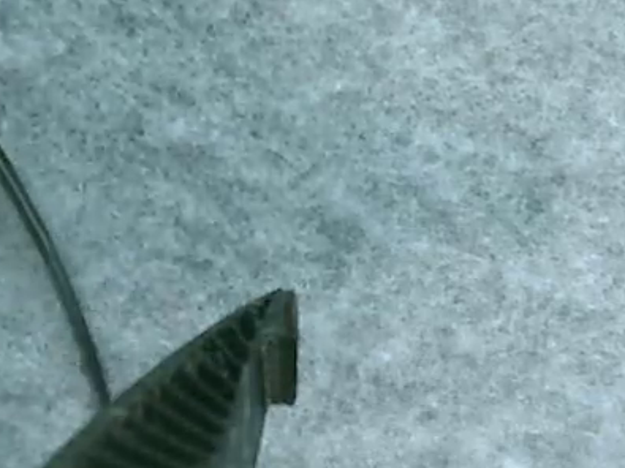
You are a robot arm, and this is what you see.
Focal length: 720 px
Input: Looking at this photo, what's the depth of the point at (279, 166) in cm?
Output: About 16cm
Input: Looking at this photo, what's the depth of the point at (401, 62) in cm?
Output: About 16cm
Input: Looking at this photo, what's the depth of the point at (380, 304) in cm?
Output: About 16cm
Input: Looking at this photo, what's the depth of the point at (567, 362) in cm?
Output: About 16cm
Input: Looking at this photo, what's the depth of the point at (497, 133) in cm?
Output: About 16cm
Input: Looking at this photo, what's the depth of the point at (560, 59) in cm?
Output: About 16cm
